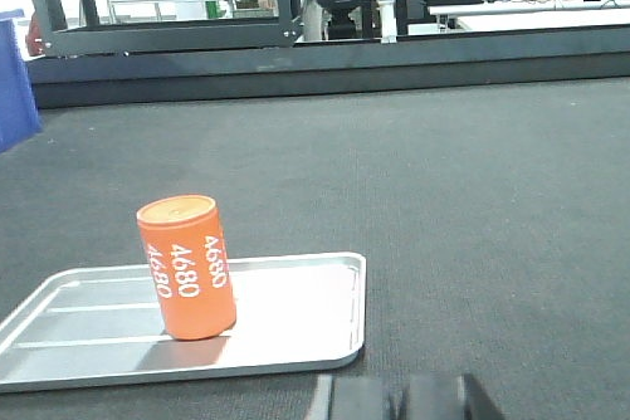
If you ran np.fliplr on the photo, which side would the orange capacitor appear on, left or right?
Right
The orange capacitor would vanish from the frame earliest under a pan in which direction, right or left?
Right
